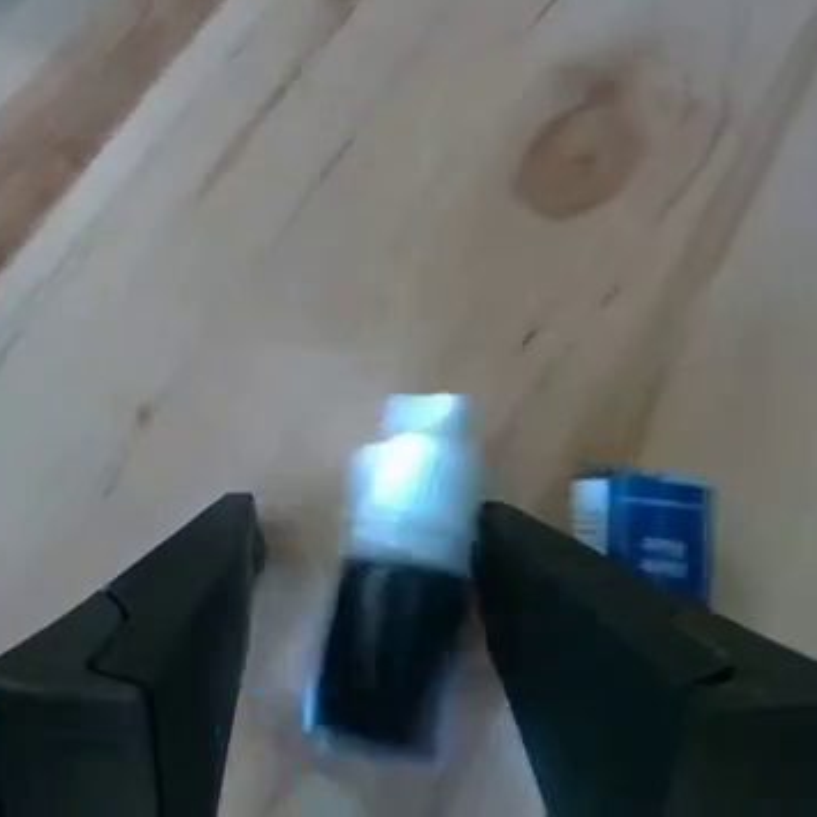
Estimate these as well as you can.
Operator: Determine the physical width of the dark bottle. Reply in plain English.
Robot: Edge to edge, the dark bottle spans 17 millimeters.
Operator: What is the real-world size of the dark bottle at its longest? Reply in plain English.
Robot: Based on the photo, the length of the dark bottle is estimated at 50 millimeters.
